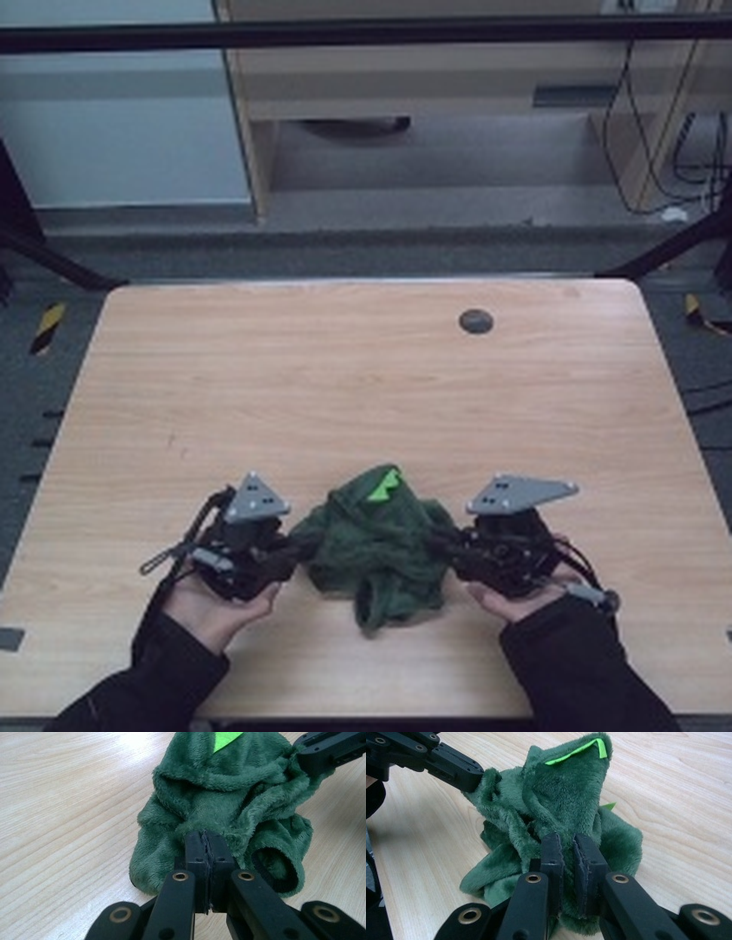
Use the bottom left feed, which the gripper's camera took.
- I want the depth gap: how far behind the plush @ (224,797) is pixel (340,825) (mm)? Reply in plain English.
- It's 85 millimeters deeper.
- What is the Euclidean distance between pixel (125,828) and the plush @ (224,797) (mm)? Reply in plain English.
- My estimate is 100 millimeters.
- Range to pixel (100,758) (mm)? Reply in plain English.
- 218 millimeters from the camera.
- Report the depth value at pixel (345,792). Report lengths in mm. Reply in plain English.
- That's 245 millimeters.
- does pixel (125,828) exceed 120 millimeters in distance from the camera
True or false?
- true
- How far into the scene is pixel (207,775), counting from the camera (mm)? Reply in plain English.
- Its depth is about 127 millimeters.
